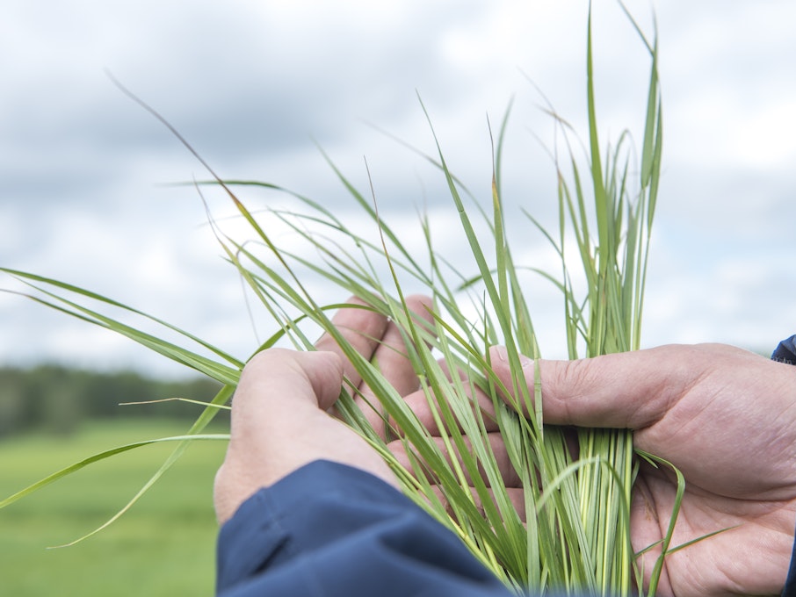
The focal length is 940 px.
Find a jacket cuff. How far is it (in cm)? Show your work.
Position in the image: (300, 517)
Edges: (219, 555), (384, 482)
Apparent span = √((384 − 219)² + (555 − 482)²) = 180 px
Physical span ≈ 9.0 cm
Depth = focal length × physical span ÷ apparent span = 940 × 9.0 ÷ 180 = 47.0 cm
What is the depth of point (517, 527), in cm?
65.5
